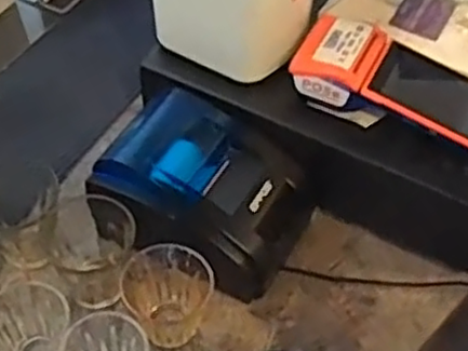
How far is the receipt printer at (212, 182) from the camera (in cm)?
69.0
